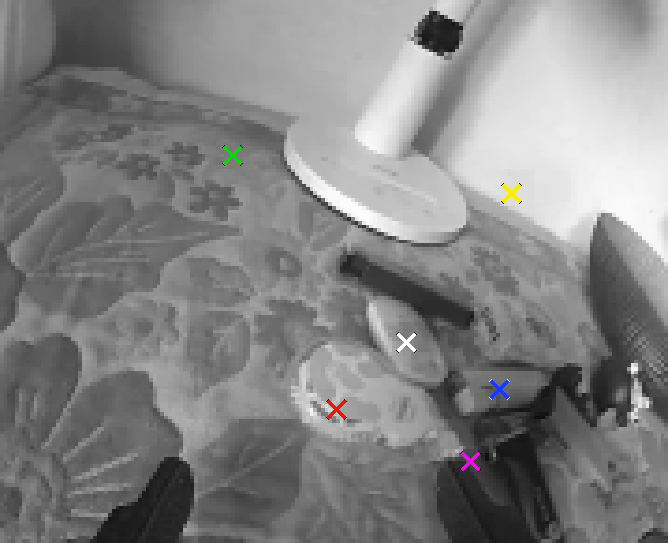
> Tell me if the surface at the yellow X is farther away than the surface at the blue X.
yes
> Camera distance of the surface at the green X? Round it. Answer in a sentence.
Looking through the camera, the surface at the green X is about 27 cm away.
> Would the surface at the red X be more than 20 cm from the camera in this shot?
no
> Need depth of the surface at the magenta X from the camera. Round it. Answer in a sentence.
Seen from the camera, the surface at the magenta X lies at a depth of 17 cm.
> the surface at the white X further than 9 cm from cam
yes
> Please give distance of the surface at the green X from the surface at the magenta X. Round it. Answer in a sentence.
The distance separating the surface at the green X and the surface at the magenta X is roughly 23 cm.
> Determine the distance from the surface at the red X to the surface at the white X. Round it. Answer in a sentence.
Measured in 3D, the distance from the surface at the red X to the surface at the white X is 6 cm.
